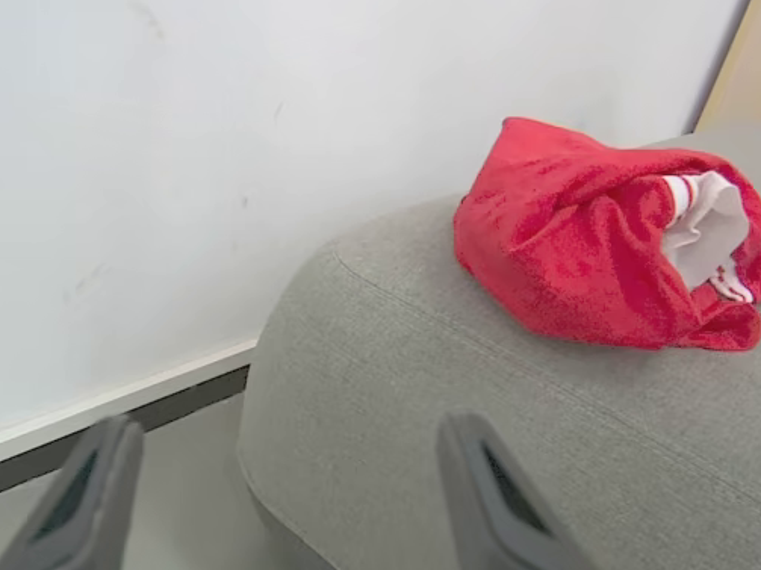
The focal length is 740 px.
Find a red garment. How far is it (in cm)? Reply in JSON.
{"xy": [581, 219], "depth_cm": 42.5}
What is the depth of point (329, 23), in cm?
73.5
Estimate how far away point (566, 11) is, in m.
1.014
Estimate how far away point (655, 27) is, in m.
1.227
